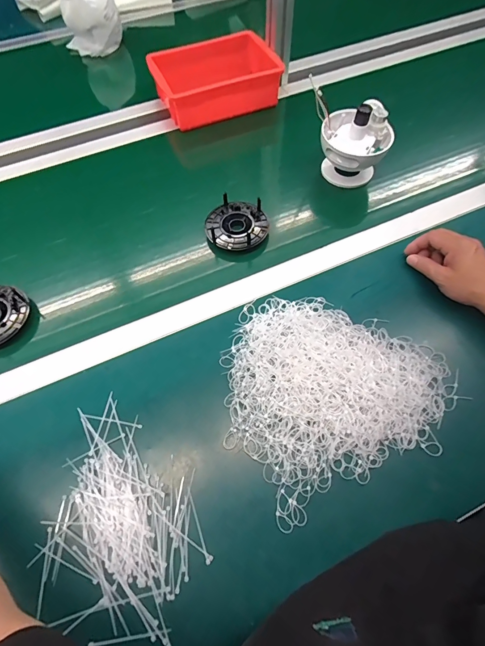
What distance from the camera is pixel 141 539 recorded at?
1.184 ft

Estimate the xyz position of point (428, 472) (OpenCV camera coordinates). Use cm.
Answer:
(21.3, 17.2, 38.4)

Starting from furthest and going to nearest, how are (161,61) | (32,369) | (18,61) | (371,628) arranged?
(18,61), (161,61), (32,369), (371,628)

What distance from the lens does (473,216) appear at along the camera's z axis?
57.4cm

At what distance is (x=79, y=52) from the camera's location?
835 mm

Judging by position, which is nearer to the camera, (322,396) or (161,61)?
(322,396)

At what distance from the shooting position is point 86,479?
39.0 centimetres

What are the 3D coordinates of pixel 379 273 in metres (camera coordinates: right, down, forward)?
(0.208, -0.075, 0.512)

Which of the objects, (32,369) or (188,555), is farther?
(32,369)

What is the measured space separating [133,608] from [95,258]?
461 mm

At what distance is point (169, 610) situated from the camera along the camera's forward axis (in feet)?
1.095

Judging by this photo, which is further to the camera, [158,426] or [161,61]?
[161,61]

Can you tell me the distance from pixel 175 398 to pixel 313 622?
0.265m

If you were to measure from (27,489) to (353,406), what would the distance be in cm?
39.6

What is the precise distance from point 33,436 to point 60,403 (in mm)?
48

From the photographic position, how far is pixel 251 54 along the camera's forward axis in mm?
716

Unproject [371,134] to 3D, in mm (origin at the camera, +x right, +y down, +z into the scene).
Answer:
(214, -313, 561)

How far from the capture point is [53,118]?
38.38 inches

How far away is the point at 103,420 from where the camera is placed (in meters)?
0.422

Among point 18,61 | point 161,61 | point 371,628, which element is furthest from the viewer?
point 18,61

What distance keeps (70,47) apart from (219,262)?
764 mm

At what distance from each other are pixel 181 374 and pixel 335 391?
7.85 inches

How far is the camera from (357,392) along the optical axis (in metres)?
0.405
